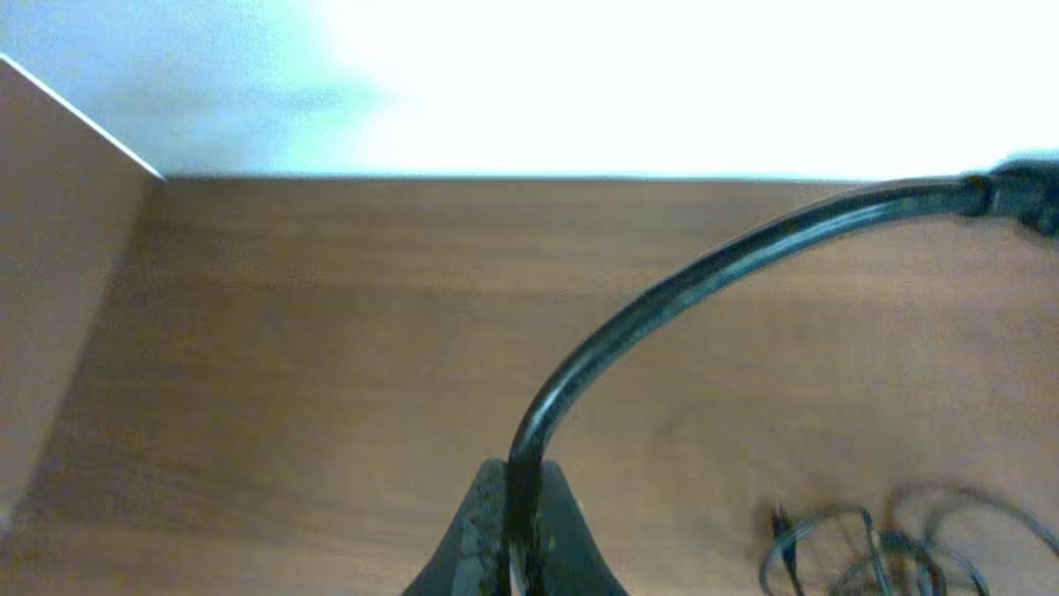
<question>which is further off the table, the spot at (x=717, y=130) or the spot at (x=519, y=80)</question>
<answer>The spot at (x=519, y=80) is higher.</answer>
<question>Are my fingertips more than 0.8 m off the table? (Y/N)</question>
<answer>N</answer>
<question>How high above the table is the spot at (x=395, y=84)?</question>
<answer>It's 0.148 m up.</answer>
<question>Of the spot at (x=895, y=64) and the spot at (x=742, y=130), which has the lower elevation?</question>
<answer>The spot at (x=742, y=130) is lower.</answer>
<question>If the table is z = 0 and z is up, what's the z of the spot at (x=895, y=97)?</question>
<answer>It's 0.124 m up.</answer>
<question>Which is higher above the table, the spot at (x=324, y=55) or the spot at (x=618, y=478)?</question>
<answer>The spot at (x=324, y=55) is higher.</answer>
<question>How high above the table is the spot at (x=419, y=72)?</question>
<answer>It's 0.163 m up.</answer>
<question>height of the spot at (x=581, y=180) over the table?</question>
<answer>It's 0.000 m up.</answer>
